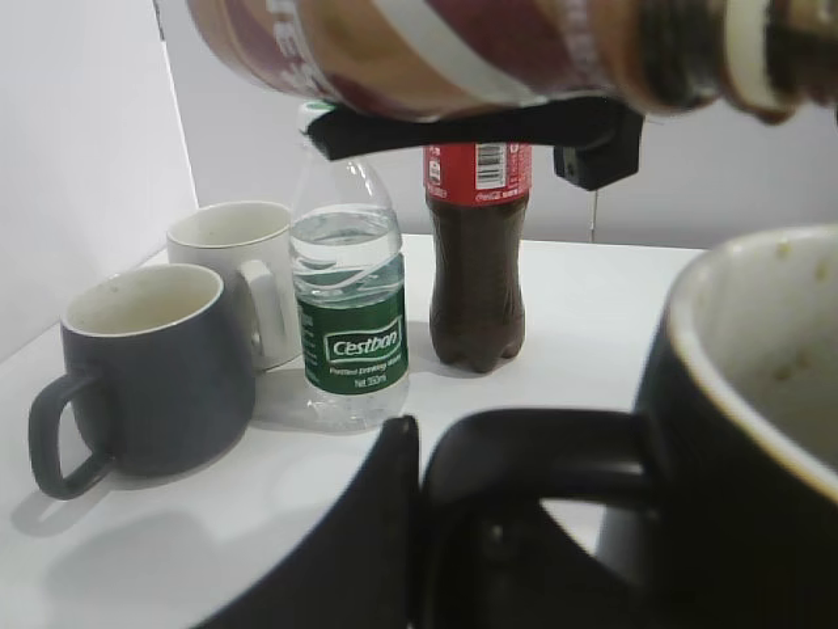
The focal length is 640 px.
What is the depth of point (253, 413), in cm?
38.0
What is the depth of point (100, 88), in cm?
52.8
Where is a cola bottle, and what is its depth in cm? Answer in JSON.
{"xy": [474, 250], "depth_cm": 37.9}
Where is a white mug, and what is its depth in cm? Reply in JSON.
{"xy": [242, 281], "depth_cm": 38.2}
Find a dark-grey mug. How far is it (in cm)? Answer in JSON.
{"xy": [145, 368], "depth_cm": 30.4}
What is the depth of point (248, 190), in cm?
66.4
